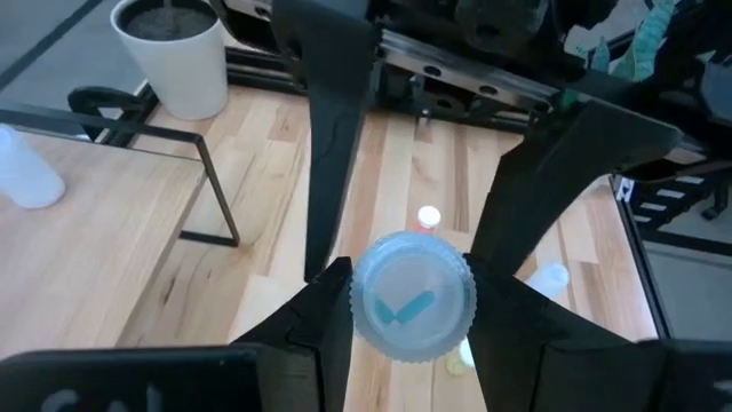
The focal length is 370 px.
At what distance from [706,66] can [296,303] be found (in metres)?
0.123

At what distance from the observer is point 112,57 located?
5.913 feet

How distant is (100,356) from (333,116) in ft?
0.274

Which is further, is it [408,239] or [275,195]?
[275,195]

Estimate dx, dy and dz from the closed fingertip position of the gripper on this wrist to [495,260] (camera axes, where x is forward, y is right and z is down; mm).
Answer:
(4, 29, -4)

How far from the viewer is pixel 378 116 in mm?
618

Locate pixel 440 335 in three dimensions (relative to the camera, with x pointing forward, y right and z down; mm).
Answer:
(86, 17, 29)

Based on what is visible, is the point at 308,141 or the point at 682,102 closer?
the point at 682,102

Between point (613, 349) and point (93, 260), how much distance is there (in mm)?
326

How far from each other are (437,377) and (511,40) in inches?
14.43

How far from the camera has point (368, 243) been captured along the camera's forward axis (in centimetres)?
47.7

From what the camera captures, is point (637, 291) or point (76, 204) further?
point (637, 291)

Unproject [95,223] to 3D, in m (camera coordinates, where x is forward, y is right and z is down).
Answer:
(0.288, -0.216, 0.011)

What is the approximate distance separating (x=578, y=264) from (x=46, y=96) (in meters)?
2.115

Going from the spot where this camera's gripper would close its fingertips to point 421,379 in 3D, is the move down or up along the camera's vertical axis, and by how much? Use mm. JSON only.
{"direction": "down", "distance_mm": 160}

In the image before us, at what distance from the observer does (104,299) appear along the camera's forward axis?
257mm

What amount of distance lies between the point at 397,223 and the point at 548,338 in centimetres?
43.8

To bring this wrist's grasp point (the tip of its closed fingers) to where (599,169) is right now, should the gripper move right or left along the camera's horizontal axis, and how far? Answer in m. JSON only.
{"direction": "right", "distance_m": 0.056}

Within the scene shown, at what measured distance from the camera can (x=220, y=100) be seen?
0.571 metres

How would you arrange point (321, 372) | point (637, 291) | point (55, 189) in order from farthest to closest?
point (637, 291)
point (55, 189)
point (321, 372)

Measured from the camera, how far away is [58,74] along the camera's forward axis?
5.558 feet

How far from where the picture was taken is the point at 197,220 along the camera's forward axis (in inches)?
18.47

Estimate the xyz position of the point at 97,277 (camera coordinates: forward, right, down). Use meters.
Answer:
(0.265, -0.196, 0.049)

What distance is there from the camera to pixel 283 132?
574mm

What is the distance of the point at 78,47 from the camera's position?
5.971 feet

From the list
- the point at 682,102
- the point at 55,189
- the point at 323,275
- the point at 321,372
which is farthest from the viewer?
the point at 55,189

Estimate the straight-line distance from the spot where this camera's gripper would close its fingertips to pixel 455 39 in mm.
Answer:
73
